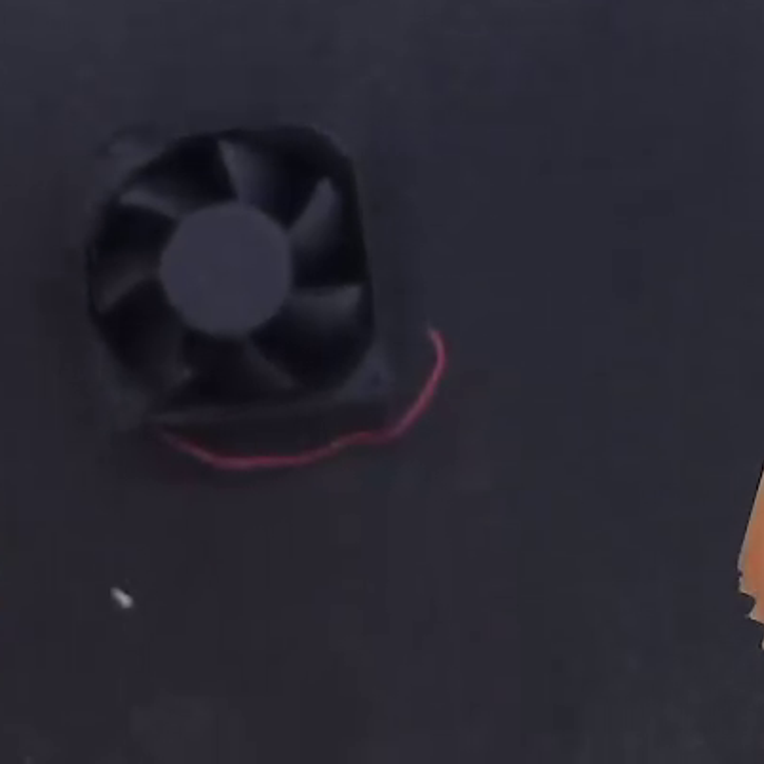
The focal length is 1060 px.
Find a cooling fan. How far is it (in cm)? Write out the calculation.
Pixel: (234, 280)
Edge pixels: (224, 134), (244, 418)
Span in the image = sqrt((244 - 224)^2 + (418 - 134)^2) = 285 px
Physical span ≈ 9.3 cm
Depth = focal length * physical span / span in the image = 1060 * 9.3 / 285 = 34.6 cm
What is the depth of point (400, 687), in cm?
33.8
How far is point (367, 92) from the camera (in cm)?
36.8
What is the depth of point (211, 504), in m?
0.347
